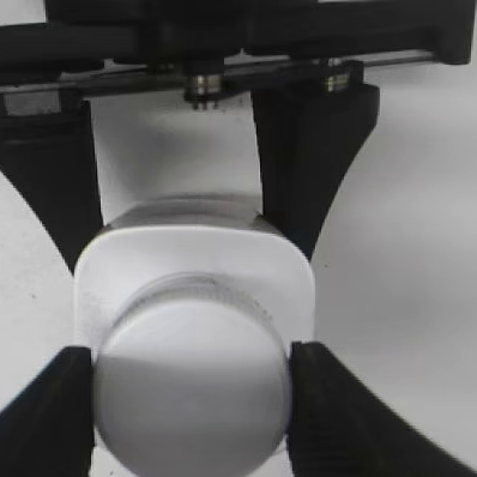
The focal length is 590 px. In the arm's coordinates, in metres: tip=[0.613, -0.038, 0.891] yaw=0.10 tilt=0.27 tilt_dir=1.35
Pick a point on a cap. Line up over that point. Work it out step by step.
Cap: pixel (189, 360)
Spot straight below the gripper: (192, 389)
Offset right in the picture ≈ -0.003 m
Offset up in the picture ≈ 0.013 m
Picture right, in the arm's axes = (cos(yaw), sin(yaw)) = (cos(0.10), sin(0.10)) = (0.995, 0.100)
Picture up, in the arm's axes = (-sin(yaw), cos(yaw)) = (-0.100, 0.995)
Move = offset right × picture right + offset up × picture up = -0.003 × (0.995, 0.100) + 0.013 × (-0.100, 0.995) = (-0.004, 0.013) m
Goal = tip + move = (0.613, -0.038) + (-0.004, 0.013) = (0.609, -0.025) m
Length of the move = √((-0.004)² + 0.013²) = 0.014 m
Lined up before the move (within 0.02 m)? 0.014 < 0.02, so yes
